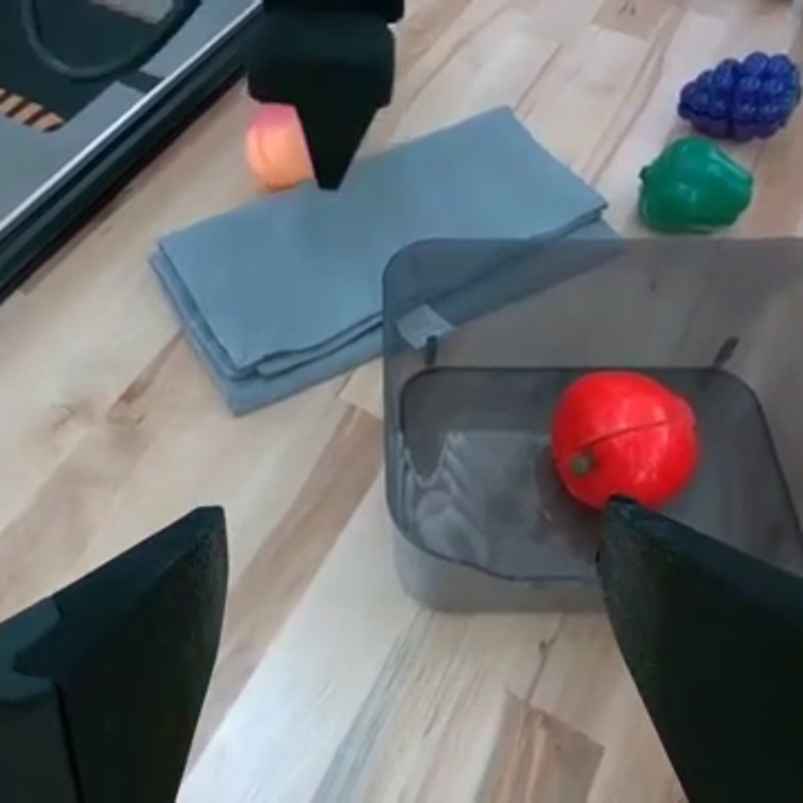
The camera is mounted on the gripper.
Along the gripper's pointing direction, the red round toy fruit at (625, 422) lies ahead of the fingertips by 0.173 m.
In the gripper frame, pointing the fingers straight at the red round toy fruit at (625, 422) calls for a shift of 0.103 m right and 0.048 m down.
